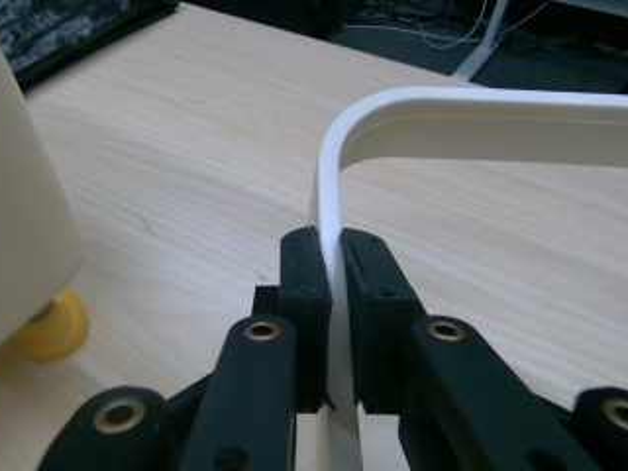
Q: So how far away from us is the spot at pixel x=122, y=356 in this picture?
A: 21.8 centimeters
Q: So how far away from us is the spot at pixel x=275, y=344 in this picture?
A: 6.8 centimeters
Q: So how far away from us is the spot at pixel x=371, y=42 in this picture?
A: 184.7 centimeters
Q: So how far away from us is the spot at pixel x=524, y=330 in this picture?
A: 24.5 centimeters
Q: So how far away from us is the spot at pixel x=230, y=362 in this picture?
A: 6.3 centimeters
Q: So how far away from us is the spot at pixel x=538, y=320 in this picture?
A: 24.9 centimeters
